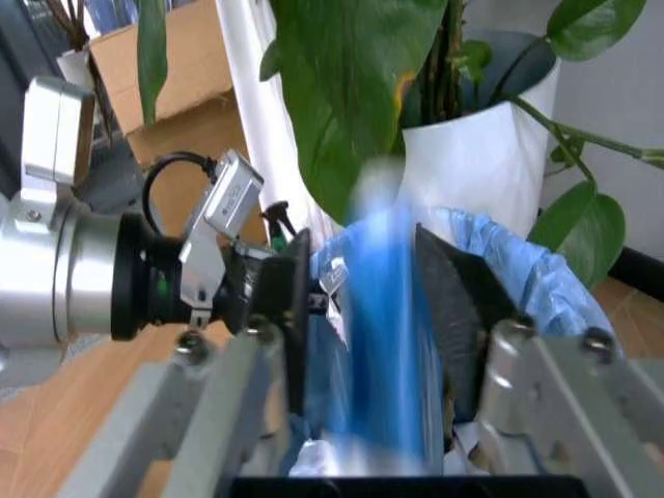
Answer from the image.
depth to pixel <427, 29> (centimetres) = 21
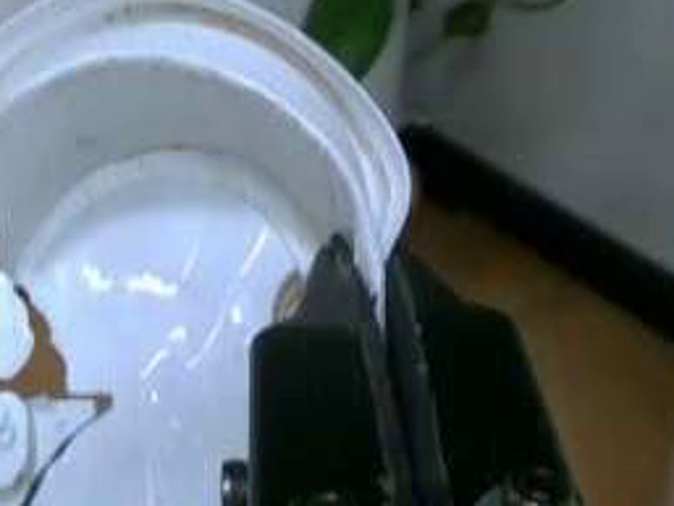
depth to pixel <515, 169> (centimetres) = 116
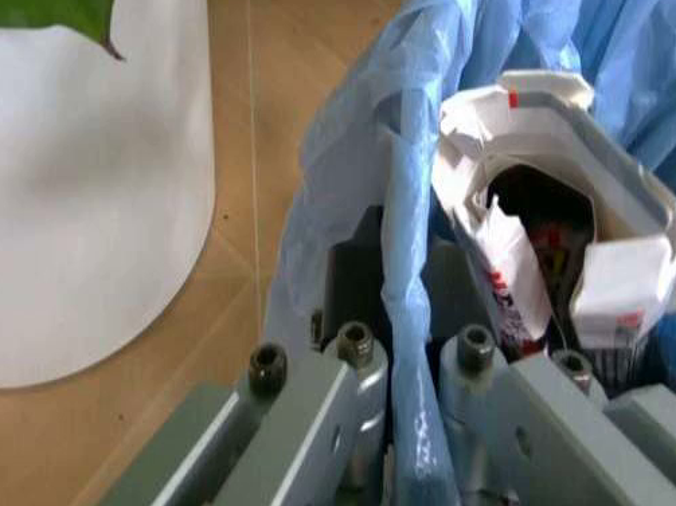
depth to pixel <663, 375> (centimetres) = 13
